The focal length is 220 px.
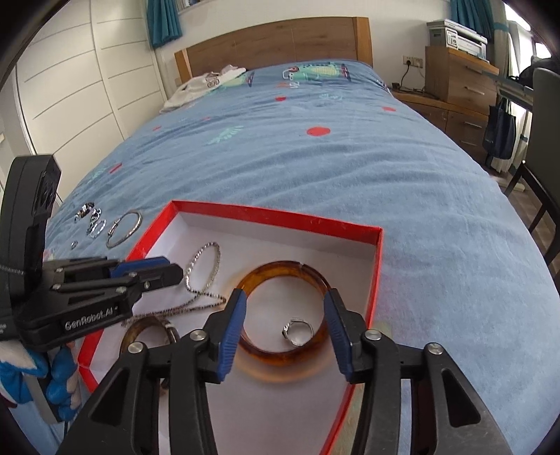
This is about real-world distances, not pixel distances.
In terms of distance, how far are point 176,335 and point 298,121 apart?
0.437 metres

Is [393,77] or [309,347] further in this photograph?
[393,77]

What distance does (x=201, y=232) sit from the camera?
212 millimetres

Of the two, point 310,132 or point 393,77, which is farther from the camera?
point 393,77

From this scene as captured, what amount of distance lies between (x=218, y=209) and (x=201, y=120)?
524 mm

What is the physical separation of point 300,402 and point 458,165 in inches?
14.21

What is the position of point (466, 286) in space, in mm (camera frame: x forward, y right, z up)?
(118, 138, -37)

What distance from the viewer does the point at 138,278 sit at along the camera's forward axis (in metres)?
0.117

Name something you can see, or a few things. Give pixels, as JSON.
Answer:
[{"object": "amber bangle", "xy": [280, 267]}, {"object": "small silver ring", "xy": [297, 331]}]

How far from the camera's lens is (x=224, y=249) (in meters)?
0.191

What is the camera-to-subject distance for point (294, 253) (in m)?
0.176

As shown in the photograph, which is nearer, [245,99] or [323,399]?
[323,399]

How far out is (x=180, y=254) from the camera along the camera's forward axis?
0.197m

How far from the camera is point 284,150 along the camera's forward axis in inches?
12.12

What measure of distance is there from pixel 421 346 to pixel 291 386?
85 mm

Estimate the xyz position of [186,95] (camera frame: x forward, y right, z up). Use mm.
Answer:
(1083, -648, 944)

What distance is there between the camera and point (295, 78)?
93.7 cm

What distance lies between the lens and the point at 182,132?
509 millimetres
